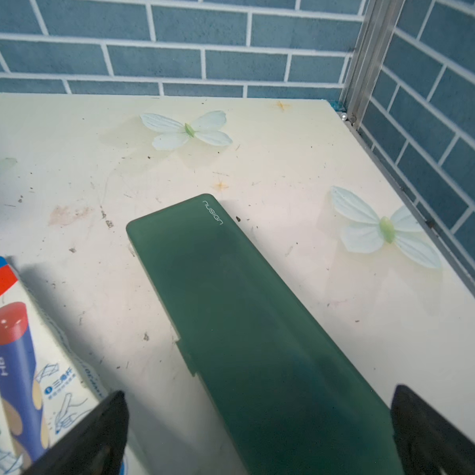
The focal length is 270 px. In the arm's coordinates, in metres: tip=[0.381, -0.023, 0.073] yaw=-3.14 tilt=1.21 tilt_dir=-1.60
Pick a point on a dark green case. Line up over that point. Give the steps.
Dark green case: at (302, 411)
Where the gripper would land: (244, 426)
Error right in the picture ≈ 0.030 m
Error up in the picture ≈ 0.007 m
Picture right, in the arm's axes = (cos(yaw), sin(yaw)) = (cos(-3.14), sin(-3.14)) = (-1.000, -0.002)
Picture up, in the arm's axes = (-sin(yaw), cos(yaw)) = (0.002, -1.000)
Move = error right × picture right + error up × picture up = 0.030 × (-1.000, -0.002) + 0.007 × (0.002, -1.000) = (-0.030, -0.007) m
Goal = tip + move = (0.381, -0.023) + (-0.030, -0.007) = (0.351, -0.030) m
Distance to move = √((-0.030)² + (-0.007)²) = 0.031 m
Lined up before moving (within 0.02 m)? 0.031 ≥ 0.02, so no
